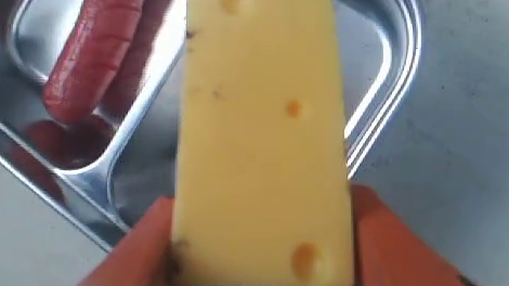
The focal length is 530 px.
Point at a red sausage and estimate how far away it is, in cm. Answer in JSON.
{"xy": [95, 48], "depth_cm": 25.7}
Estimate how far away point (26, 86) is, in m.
0.29
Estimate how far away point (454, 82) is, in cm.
23.5
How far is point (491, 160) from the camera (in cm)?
22.8
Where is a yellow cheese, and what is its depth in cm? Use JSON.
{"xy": [264, 210], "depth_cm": 9.7}
